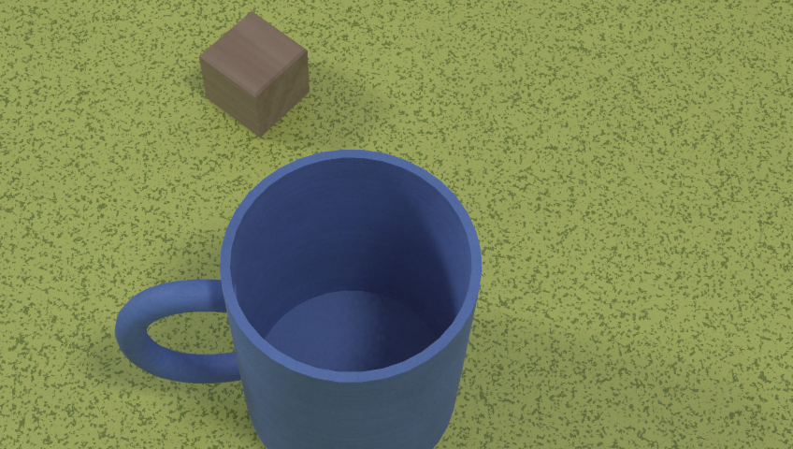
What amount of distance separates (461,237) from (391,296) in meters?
0.089

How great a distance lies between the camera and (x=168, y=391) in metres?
0.432

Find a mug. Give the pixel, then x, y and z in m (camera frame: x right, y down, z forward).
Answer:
(333, 303), at (-0.023, 0.029, 0.446)

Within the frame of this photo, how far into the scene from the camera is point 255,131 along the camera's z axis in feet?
1.584

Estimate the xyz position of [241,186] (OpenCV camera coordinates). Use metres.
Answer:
(-0.061, -0.015, 0.474)

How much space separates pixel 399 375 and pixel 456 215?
54 millimetres

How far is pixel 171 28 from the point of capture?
511mm

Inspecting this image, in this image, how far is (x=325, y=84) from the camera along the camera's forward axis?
0.499m

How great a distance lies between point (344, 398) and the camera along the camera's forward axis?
344 millimetres

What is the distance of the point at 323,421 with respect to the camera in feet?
1.191

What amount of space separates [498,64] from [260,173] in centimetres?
11.2

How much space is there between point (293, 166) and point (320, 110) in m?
0.130

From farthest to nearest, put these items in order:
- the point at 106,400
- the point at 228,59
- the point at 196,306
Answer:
the point at 228,59
the point at 106,400
the point at 196,306

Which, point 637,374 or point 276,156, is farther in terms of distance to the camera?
point 276,156

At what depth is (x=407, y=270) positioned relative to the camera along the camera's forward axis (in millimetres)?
423

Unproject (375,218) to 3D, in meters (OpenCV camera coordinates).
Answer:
(-0.007, -0.002, 0.400)

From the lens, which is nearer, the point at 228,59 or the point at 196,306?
the point at 196,306

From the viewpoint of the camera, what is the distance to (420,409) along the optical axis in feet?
1.216
